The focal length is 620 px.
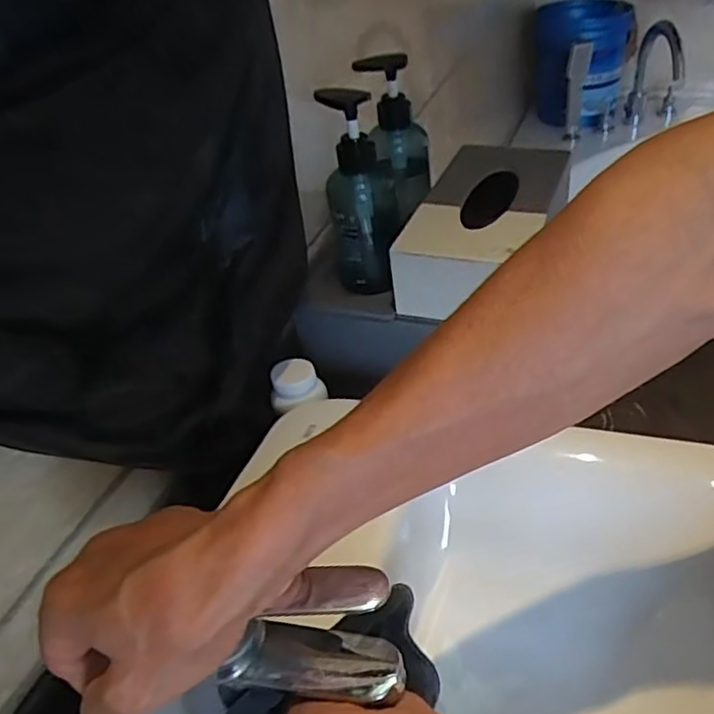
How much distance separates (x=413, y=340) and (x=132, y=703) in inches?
16.11

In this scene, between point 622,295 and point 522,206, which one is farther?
point 522,206

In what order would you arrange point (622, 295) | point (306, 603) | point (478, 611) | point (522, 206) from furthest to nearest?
1. point (522, 206)
2. point (478, 611)
3. point (306, 603)
4. point (622, 295)

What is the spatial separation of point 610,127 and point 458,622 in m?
1.64

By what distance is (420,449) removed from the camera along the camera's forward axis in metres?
0.24

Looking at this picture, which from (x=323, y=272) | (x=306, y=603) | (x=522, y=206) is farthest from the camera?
(x=323, y=272)

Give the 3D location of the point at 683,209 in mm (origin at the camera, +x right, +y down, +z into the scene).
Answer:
(109, -50, 201)

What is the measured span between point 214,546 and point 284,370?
1.121ft

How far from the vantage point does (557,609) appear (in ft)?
1.49

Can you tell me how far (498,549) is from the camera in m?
0.49

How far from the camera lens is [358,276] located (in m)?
0.62

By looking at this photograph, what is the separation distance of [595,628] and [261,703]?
26.8 centimetres

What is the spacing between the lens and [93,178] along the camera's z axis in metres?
0.34

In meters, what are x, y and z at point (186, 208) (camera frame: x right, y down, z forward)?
(-0.104, -0.092, 0.436)

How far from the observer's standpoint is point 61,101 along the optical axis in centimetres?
30.3

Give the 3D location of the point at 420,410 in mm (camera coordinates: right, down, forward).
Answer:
(25, 20, 231)

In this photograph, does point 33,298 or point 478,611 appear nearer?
point 33,298

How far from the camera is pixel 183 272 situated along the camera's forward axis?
440mm

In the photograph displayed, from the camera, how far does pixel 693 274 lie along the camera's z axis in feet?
0.68

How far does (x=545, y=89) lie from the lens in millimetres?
1872

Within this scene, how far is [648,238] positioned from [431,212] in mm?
403

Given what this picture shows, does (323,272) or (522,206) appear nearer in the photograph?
(522,206)

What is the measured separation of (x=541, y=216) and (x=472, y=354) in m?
0.38
